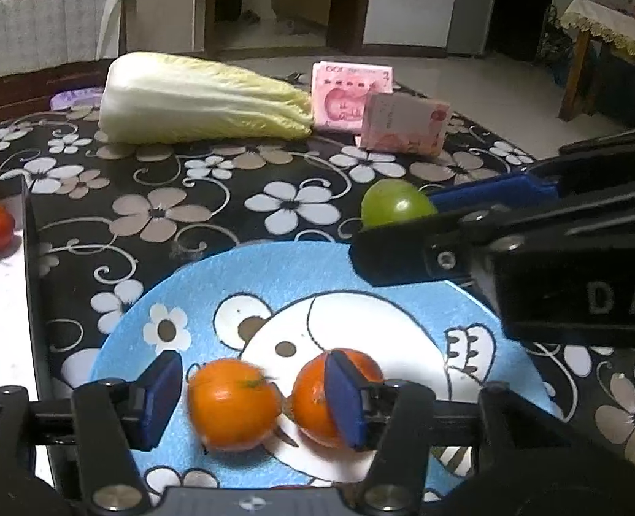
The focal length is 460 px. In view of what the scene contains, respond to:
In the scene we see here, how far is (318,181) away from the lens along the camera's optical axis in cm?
38.6

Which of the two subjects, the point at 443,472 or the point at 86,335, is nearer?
the point at 443,472

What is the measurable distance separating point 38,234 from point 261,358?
0.621 ft

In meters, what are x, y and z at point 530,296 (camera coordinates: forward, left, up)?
(0.078, -0.039, -0.007)

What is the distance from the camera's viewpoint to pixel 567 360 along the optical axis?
10.30 inches

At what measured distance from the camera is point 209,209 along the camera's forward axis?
0.333m

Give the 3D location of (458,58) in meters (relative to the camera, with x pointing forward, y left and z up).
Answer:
(3.138, -1.108, 1.489)

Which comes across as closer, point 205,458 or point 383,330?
point 205,458

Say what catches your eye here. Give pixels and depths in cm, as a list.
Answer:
- round blue plate (194, 280): 22.7 cm
- black tray (29, 261): 20.9 cm
- orange tangerine (234, 411): 16.2 cm

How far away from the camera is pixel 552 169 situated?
133 mm

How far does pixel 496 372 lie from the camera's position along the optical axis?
0.218 metres

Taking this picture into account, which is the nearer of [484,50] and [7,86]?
[7,86]

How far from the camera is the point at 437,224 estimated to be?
0.120m

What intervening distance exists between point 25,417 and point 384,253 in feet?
0.341

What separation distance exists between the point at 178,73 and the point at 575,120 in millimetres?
2813

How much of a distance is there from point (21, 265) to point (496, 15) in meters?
4.151

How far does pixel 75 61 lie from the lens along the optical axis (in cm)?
141.2

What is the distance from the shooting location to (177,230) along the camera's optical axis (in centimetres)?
30.7
